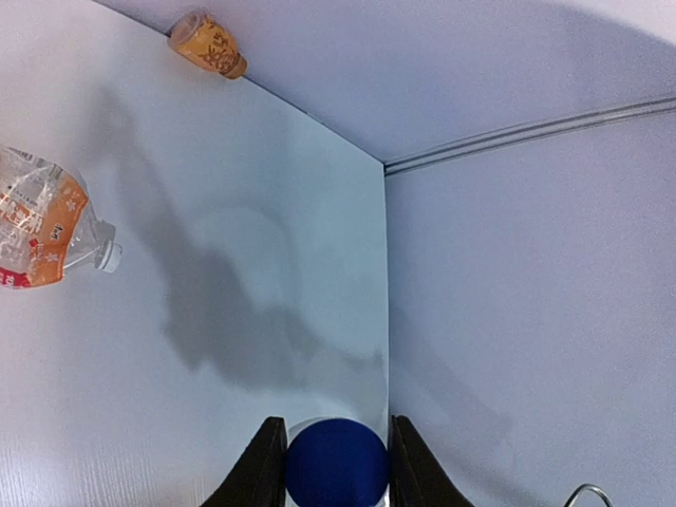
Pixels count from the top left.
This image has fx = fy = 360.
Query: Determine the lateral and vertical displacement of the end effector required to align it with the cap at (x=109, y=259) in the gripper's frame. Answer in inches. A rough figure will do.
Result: Left by 9 inches, down by 2 inches.
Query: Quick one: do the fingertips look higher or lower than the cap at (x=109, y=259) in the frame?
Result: Lower.
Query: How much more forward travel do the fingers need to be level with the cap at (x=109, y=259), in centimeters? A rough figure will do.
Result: 20 centimeters.
